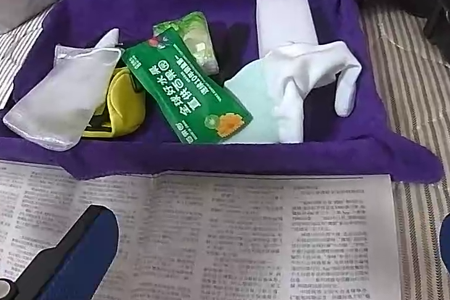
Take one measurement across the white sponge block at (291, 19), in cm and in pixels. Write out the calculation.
True span ≈ 5.2 cm
Edges: (256, 27), (311, 15)
Span in the image = √((311 - 256)² + (27 - 15)²) = 56 px
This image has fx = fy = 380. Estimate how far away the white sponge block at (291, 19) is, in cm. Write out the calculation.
Distance from the camera = focal length × true span / span in the image = 380 × 5.2 / 56 = 35.3 cm
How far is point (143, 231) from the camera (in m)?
0.252
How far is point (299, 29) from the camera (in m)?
0.335
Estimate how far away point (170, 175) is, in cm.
28.0
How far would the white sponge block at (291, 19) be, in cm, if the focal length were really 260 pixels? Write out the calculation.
Distance from the camera = focal length × true span / span in the image = 260 × 5.2 / 56 = 24.1 cm
